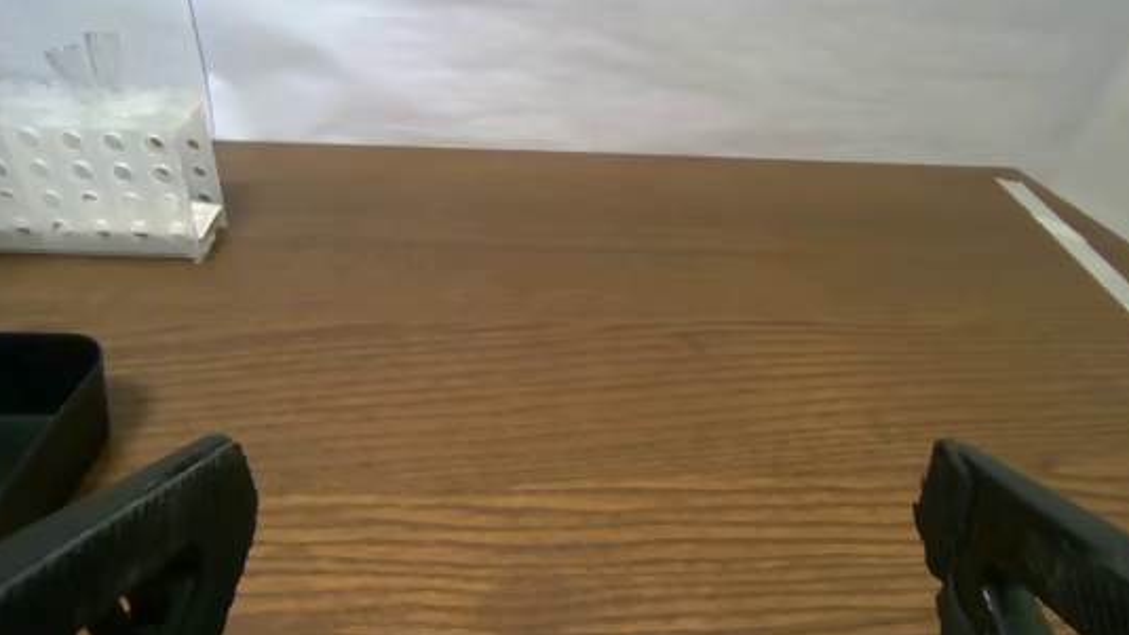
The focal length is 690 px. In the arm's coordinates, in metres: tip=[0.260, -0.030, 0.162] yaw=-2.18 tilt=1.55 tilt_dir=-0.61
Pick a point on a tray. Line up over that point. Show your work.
Tray: at (7, 387)
Where the gripper would land: below the picture
Error right in the picture ≈ -0.249 m
Error up in the picture ≈ 0.163 m
Picture right, in the arm's axes = (cos(yaw), sin(yaw)) = (cos(-2.18), sin(-2.18)) = (-0.572, -0.820)
Picture up, in the arm's axes = (-sin(yaw), cos(yaw)) = (0.820, -0.572)
Move = error right × picture right + error up × picture up = -0.249 × (-0.572, -0.820) + 0.163 × (0.820, -0.572) = (0.276, 0.111) m
Goal = tip + move = (0.260, -0.030) + (0.276, 0.111) = (0.536, 0.081) m
Distance to move = √(0.276² + 0.111²) = 0.297 m
Lined up already (within 0.02 m)? 0.297 ≥ 0.02, so no
